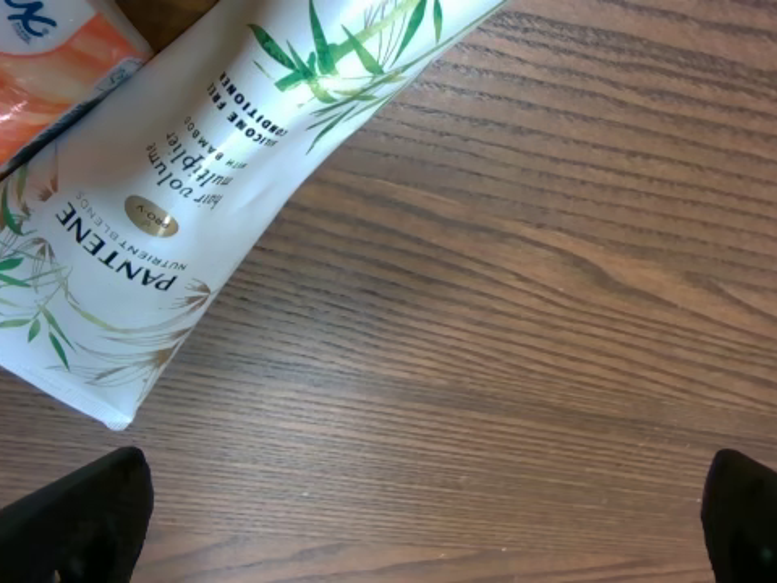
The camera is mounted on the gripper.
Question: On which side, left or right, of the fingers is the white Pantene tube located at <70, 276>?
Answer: left

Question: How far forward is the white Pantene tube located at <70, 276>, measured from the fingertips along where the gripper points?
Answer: The white Pantene tube located at <70, 276> is 4.9cm ahead.

